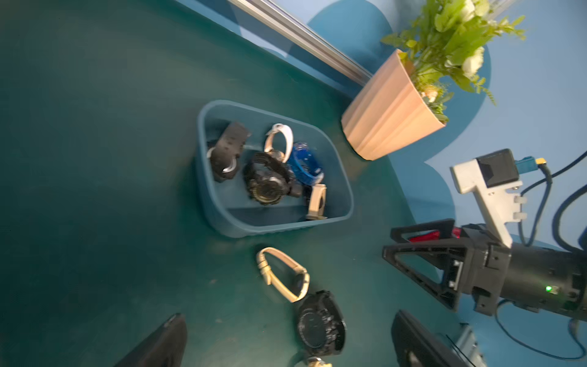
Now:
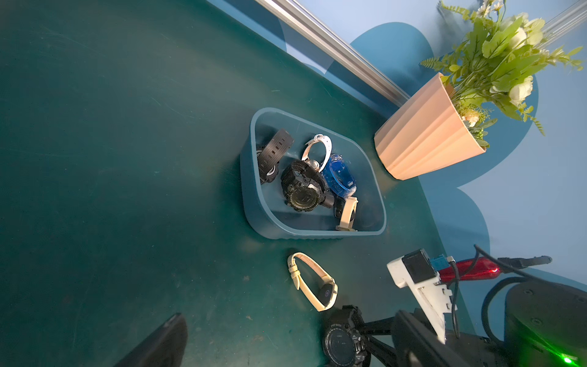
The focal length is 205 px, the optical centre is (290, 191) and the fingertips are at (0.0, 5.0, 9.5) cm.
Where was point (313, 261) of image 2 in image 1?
[283, 254]
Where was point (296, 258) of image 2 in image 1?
[265, 253]
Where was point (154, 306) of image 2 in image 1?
[108, 328]
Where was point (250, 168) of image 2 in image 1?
[202, 168]
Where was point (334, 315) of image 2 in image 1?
[306, 302]
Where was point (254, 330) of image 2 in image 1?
[225, 332]
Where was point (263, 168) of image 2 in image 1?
[219, 166]
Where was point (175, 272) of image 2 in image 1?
[130, 288]
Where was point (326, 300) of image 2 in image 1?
[298, 290]
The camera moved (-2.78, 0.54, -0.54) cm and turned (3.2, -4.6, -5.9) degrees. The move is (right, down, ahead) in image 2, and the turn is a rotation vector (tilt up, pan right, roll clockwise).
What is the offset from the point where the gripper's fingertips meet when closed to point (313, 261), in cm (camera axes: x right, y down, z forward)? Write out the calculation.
Same point in image 1: (283, 254)
Lens distortion: small
Corrected for the turn = (283, 254) rotated by (-3.2, 4.6, 5.9) degrees = (292, 266)
Shift in x = 292 - 313 = -21 px
Pixels from centre = 292 - 290 = 2 px
Depth = (focal length * move right - pixels from centre * move ahead) / shift = (205 * (-2.78) - 2 * (-0.54)) / (-21) = (-569.9 - (-1.08)) / (-21) = -568.82 / (-21) = 27.1 cm
Right of the camera ~ 3.1 cm
Down from the camera ~ 8.6 cm
From the fingertips = (right, down, depth) - fingertips = (3.1, 8.6, 27.1) - (0.0, 5.0, 9.5) = (3.1, 3.6, 17.6) cm
Between the fingers? no
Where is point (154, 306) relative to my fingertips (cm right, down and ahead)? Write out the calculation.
Same point in image 1: (108, 328)
Lens distortion: small
Corrected for the turn = (108, 328) rotated by (-3.2, 4.6, 5.9) degrees = (117, 317)
Shift in x = 117 - 154 = -37 px
Pixels from centre = 117 - 290 = -173 px
Depth = (focal length * move right - pixels from centre * move ahead) / shift = (205 * (-2.78) - (-173) * (-0.54)) / (-37) = (-569.9 - 93.42) / (-37) = -663.32 / (-37) = 17.9 cm
Right of the camera ~ -12.0 cm
Down from the camera ~ 9.4 cm
From the fingertips = (right, down, depth) - fingertips = (-12.0, 9.4, 17.9) - (0.0, 5.0, 9.5) = (-12.0, 4.4, 8.4) cm
Between the fingers? no
